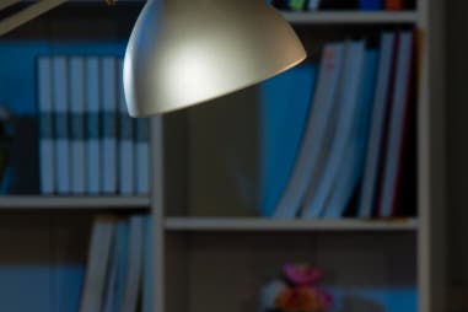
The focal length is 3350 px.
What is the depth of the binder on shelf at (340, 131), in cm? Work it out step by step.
Endpoints: (363, 42), (316, 218)
Physical size ≈ 31.4 cm
Size in the image = sqrt((363 - 316)^2 + (218 - 42)^2) = 182 px
Distance = focal length * physical size / size in the image = 3350 * 31.4 / 182 = 578.0 cm
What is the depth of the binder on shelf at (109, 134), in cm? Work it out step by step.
Endpoints: (109, 57), (109, 193)
Physical size ≈ 23.5 cm
Size in the image = 193 - 57 = 136 px
Distance = focal length * physical size / size in the image = 3350 * 23.5 / 136 = 578.9 cm
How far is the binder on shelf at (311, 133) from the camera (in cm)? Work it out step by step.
Endpoints: (342, 44), (289, 219)
Physical size ≈ 31.7 cm
Size in the image = sqrt((342 - 289)^2 + (219 - 44)^2) = 183 px
Distance = focal length * physical size / size in the image = 3350 * 31.7 / 183 = 580.3 cm
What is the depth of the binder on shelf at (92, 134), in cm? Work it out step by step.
Endpoints: (91, 57), (93, 195)
Physical size ≈ 23.8 cm
Size in the image = sqrt((93 - 91)^2 + (195 - 57)^2) = 138 px
Distance = focal length * physical size / size in the image = 3350 * 23.8 / 138 = 577.8 cm
